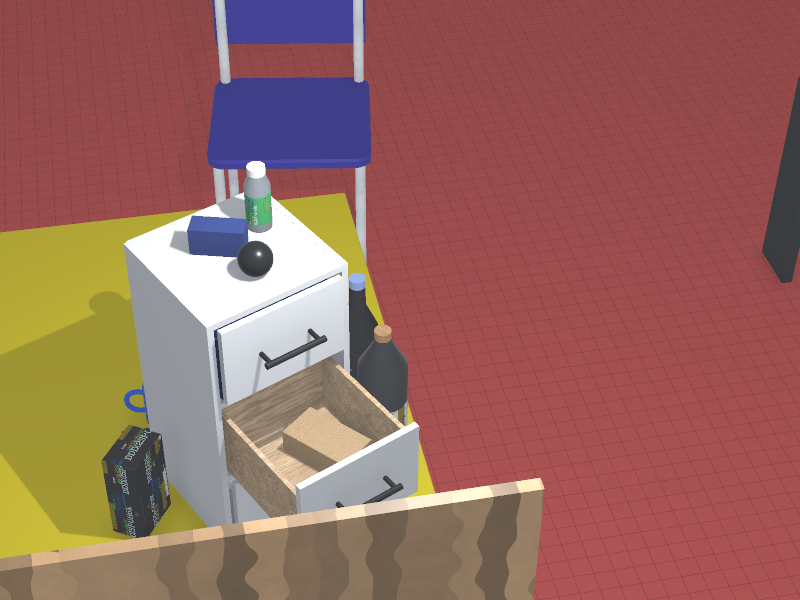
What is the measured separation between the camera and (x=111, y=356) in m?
2.950

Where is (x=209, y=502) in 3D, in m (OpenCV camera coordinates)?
(-0.326, 0.346, 2.556)

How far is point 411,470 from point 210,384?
35.2 cm

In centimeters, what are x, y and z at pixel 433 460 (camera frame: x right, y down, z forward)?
(8.5, 40.5, 377.2)

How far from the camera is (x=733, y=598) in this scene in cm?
344.7

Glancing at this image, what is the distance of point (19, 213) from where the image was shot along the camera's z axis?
14.907 ft

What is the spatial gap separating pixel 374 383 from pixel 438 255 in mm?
1862

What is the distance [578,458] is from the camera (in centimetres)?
378.1

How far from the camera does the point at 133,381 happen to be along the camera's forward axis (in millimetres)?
2896

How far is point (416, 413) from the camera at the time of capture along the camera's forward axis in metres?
3.900

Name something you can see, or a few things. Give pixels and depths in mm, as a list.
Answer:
- block [216, 236]: 2348 mm
- box [321, 440]: 2460 mm

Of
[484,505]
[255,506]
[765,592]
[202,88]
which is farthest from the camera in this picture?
[202,88]

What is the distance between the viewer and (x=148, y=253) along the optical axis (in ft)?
7.804

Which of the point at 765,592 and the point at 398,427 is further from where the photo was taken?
the point at 765,592

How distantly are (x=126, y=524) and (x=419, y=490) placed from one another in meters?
0.520

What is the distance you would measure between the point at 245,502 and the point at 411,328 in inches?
66.54

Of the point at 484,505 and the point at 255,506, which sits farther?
the point at 255,506

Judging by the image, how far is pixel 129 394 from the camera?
277.5 centimetres
